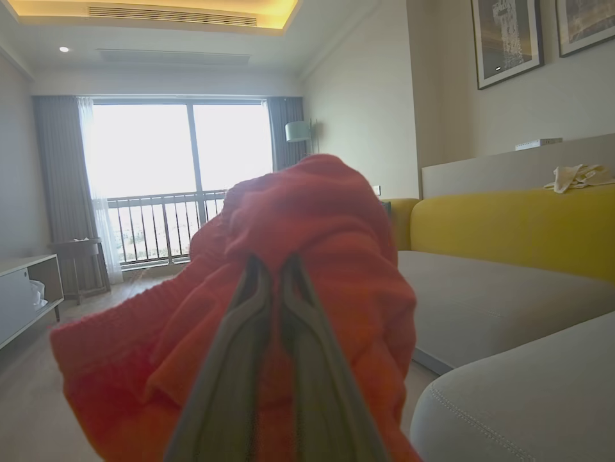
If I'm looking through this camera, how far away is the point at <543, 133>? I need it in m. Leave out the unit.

1.795

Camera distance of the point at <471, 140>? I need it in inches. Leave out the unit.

86.3

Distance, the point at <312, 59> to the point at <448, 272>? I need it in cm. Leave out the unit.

302.1

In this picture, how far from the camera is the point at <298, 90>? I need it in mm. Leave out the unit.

3666

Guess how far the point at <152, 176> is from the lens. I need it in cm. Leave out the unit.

327.6

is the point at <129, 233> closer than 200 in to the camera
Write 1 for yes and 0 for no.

1

